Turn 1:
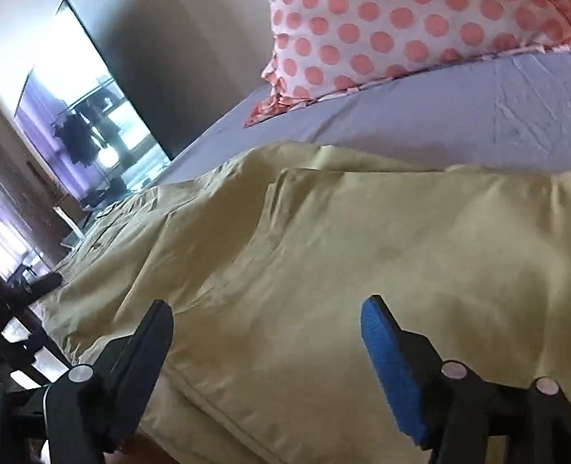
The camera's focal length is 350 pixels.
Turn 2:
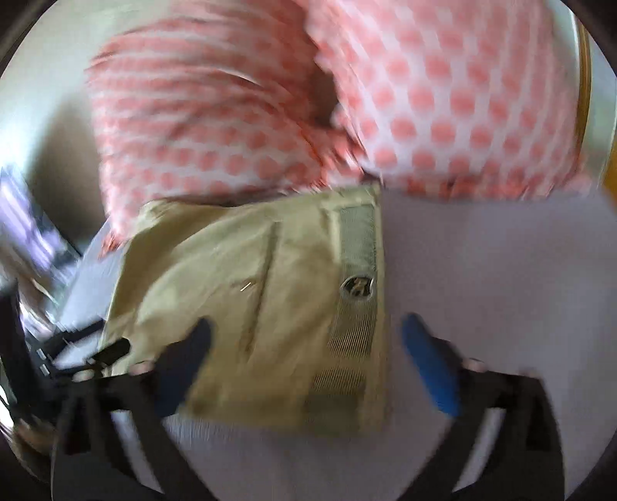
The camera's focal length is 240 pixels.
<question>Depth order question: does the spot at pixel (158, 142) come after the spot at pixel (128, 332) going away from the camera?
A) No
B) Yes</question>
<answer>B)</answer>
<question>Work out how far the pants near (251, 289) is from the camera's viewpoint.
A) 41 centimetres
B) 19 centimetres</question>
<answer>B)</answer>
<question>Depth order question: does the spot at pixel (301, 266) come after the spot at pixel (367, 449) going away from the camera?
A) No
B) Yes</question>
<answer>B)</answer>
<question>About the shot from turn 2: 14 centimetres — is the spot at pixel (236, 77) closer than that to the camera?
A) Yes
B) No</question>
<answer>B)</answer>
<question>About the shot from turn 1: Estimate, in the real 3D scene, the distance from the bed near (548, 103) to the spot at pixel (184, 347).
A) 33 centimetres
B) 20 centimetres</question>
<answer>A)</answer>
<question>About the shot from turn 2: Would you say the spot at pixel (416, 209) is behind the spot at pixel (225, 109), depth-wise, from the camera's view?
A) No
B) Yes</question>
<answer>A)</answer>
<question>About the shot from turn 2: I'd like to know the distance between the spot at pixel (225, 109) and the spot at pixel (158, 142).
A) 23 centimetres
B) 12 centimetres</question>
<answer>B)</answer>
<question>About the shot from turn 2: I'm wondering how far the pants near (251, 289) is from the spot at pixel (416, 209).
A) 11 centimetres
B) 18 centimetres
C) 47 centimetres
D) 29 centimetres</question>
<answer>B)</answer>
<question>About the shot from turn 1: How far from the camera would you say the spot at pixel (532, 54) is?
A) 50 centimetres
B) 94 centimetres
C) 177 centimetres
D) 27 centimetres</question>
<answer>D)</answer>
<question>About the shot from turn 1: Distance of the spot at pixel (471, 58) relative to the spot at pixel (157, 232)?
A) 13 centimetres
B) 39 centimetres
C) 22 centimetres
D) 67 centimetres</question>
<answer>B)</answer>
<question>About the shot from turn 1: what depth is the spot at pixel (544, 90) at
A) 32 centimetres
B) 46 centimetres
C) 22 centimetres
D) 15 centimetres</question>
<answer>C)</answer>
